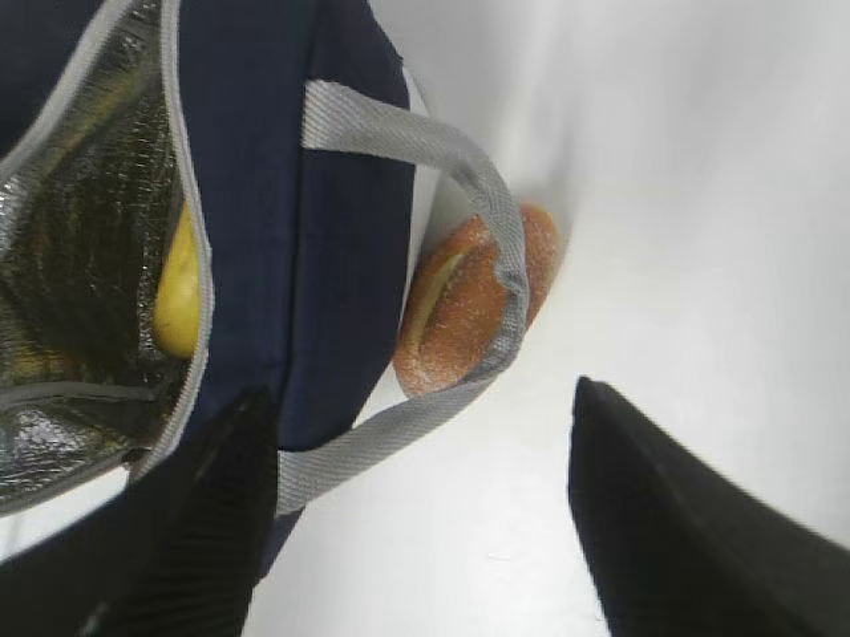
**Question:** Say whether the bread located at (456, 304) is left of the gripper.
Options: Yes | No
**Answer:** No

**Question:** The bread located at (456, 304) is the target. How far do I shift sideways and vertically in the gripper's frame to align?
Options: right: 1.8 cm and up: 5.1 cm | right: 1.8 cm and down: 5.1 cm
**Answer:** right: 1.8 cm and down: 5.1 cm

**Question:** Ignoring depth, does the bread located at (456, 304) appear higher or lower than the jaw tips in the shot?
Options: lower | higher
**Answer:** higher

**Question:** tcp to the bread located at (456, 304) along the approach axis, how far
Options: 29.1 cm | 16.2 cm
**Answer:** 16.2 cm

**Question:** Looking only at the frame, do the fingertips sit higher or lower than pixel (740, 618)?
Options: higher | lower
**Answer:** higher

